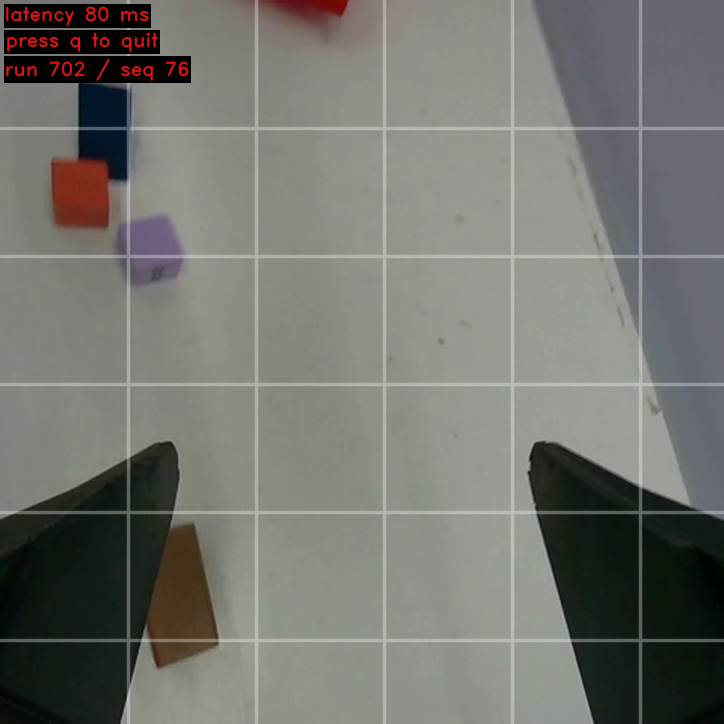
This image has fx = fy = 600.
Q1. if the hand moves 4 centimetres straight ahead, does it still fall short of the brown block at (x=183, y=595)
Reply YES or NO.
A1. NO

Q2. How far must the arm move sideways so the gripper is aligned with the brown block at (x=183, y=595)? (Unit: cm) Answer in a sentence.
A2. Measured left/right from the fingertips, the brown block at (x=183, y=595) sits 8.7 centimetres to the left.

